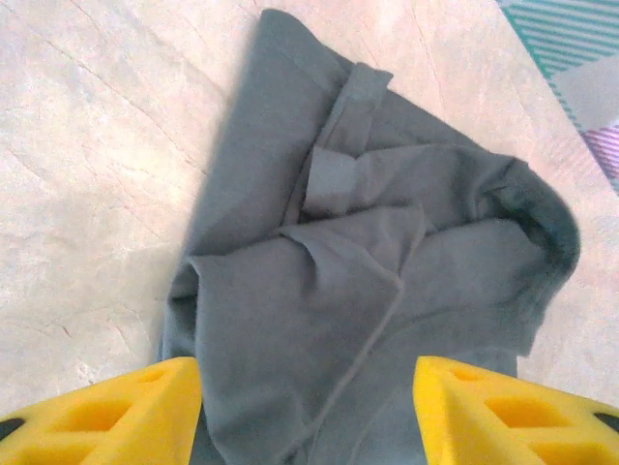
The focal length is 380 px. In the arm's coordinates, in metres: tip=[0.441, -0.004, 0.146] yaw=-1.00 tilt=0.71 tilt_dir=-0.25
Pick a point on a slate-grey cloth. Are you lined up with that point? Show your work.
Slate-grey cloth: at (362, 241)
Where the gripper would land if lowered straight down: (198, 315)
Error right in the image ≈ 0.088 m
Error up in the image ≈ 0.031 m
Image right, in the arm's axes = (cos(yaw), sin(yaw)) = (cos(-1.00), sin(-1.00)) = (0.540, -0.841)
Image up, in the arm's axes = (-sin(yaw), cos(yaw)) = (0.841, 0.540)
Move = error right × image right + error up × image up = 0.088 × (0.540, -0.841) + 0.031 × (0.841, 0.540) = (0.074, -0.057) m
Goal = tip + move = (0.441, -0.004) + (0.074, -0.057) = (0.515, -0.061) m
Distance to move = √(0.074² + (-0.057)²) = 0.093 m
Lined up (within 0.02 m)? 0.093 ≥ 0.02, so no
